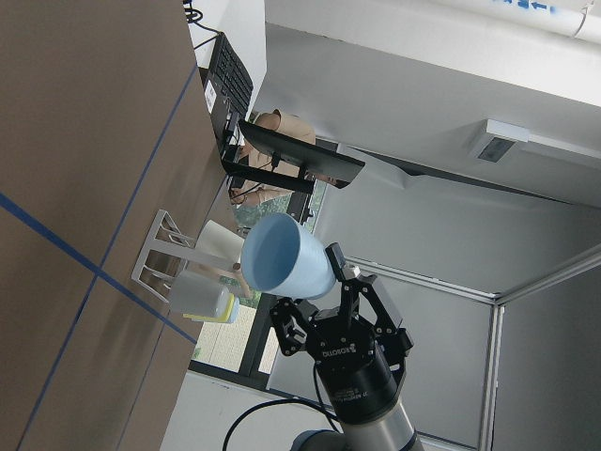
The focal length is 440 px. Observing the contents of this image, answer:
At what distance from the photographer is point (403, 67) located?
2.316 metres

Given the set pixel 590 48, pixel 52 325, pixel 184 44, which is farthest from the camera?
pixel 590 48

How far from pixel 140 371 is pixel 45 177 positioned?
1.886 ft

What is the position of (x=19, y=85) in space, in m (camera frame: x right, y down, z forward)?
(-0.250, -0.127, 0.386)

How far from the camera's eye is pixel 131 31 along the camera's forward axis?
0.541 meters

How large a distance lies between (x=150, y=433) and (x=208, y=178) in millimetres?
664

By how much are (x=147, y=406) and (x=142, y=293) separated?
369 millimetres

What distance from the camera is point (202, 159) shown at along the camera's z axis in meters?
0.942

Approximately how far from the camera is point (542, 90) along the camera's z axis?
7.306 ft

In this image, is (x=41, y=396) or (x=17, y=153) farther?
(x=41, y=396)

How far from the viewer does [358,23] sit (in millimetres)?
2305

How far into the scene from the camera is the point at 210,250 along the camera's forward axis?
78.2 centimetres

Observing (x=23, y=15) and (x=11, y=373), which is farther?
(x=11, y=373)

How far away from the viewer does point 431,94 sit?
245.0 centimetres

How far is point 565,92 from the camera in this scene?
2224 millimetres

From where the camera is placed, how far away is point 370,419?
1.525ft

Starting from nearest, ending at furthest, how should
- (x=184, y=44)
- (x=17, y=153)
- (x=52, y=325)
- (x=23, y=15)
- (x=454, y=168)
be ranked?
1. (x=23, y=15)
2. (x=17, y=153)
3. (x=52, y=325)
4. (x=184, y=44)
5. (x=454, y=168)

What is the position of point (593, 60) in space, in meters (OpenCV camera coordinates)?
(1.529, -0.877, 2.271)

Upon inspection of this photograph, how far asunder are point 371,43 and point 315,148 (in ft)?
4.947

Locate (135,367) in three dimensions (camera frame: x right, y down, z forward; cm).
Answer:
(-33.0, 28.0, 87.3)

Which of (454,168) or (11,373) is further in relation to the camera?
(454,168)

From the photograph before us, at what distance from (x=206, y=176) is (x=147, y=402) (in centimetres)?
54.0

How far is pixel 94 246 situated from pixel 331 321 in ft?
1.122
